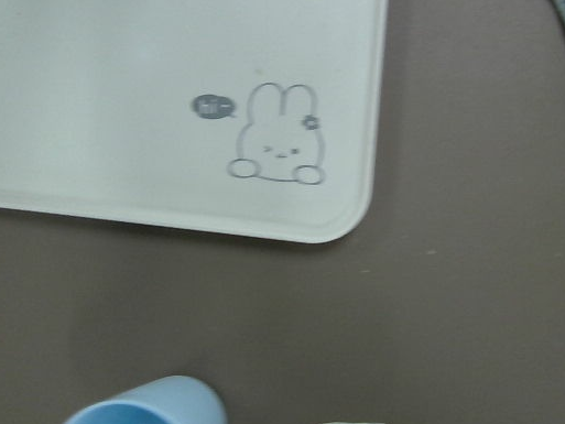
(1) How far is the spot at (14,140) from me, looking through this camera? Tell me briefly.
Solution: I'd estimate 34.1 centimetres.
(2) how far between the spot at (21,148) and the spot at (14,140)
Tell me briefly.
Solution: They're about 0.7 centimetres apart.
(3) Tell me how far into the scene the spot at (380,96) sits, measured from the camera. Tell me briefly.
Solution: I'd say 31.4 centimetres.
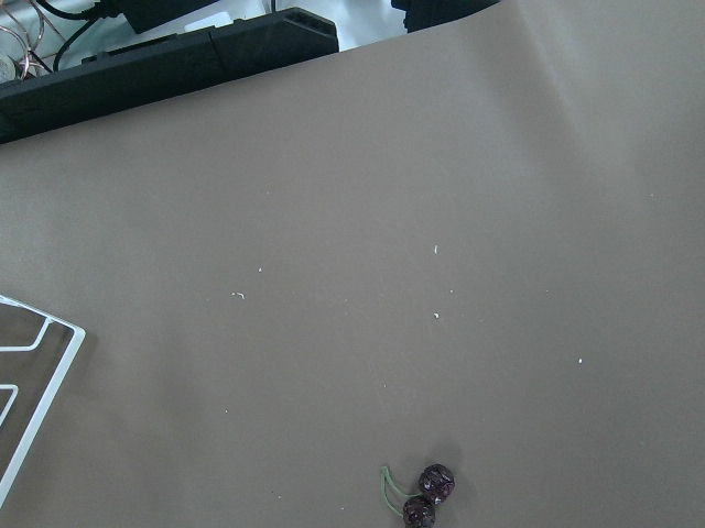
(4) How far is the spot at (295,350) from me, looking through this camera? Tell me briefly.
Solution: I'd estimate 40.7 centimetres.
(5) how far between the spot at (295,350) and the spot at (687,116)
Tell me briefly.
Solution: They're about 39.7 centimetres apart.
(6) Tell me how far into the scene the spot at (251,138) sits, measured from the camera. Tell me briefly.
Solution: I'd say 44.9 centimetres.
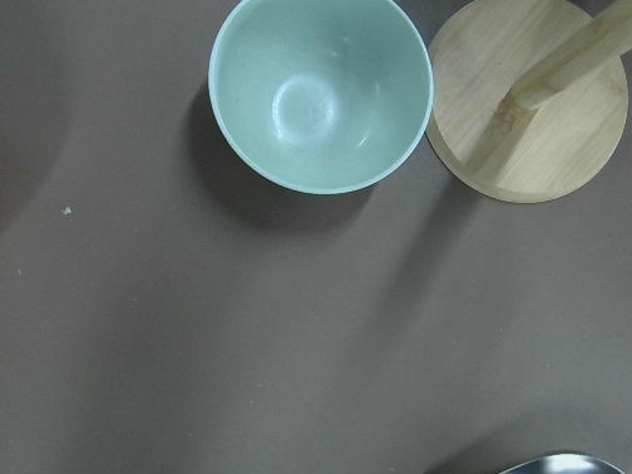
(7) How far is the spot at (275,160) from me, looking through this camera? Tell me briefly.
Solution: I'd estimate 37.0 centimetres.
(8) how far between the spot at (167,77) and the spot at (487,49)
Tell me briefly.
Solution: They're about 22.1 centimetres apart.
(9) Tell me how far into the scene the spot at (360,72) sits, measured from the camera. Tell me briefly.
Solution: I'd say 39.0 centimetres.
